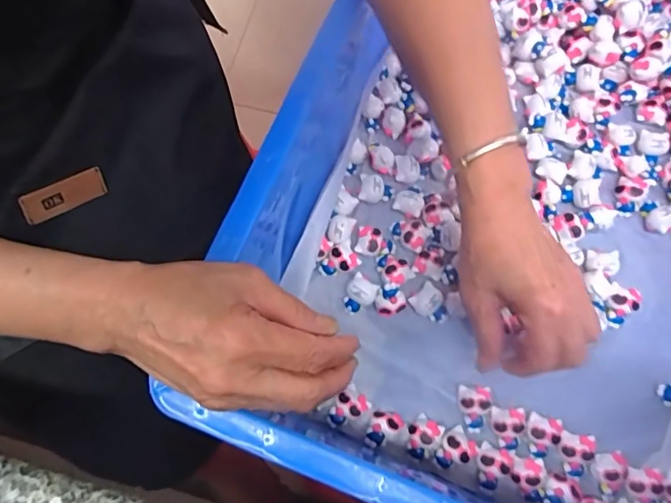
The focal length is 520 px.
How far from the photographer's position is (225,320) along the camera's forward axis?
0.824 feet

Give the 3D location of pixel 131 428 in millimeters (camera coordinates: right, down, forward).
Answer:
(-132, 115, 334)

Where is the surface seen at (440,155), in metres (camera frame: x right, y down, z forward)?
(0.095, -0.087, 0.466)

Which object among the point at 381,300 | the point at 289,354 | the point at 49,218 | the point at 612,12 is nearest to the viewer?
the point at 289,354

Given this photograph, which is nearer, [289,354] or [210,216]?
[289,354]

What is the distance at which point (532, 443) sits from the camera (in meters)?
0.399

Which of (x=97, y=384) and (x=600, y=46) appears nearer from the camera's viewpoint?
(x=97, y=384)

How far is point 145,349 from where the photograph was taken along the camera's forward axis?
0.883 ft

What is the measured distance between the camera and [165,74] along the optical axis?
406mm

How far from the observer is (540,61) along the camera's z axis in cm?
47.7

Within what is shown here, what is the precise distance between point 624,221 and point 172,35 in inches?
16.32

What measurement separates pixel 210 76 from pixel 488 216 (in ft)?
0.888

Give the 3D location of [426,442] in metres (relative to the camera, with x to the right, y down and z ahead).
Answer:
(0.070, 0.146, 0.394)

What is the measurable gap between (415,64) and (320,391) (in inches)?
8.61

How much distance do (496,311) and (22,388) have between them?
0.315 meters

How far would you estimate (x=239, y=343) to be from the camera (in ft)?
0.812

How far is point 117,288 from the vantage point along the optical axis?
0.271 metres

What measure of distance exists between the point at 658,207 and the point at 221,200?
1.264ft

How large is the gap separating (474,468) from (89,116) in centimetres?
38.7

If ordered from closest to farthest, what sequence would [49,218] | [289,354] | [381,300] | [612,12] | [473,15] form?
[289,354]
[473,15]
[49,218]
[381,300]
[612,12]

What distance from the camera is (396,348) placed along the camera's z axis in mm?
439

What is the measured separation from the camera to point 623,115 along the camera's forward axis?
49.9 cm

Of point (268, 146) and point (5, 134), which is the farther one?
point (5, 134)
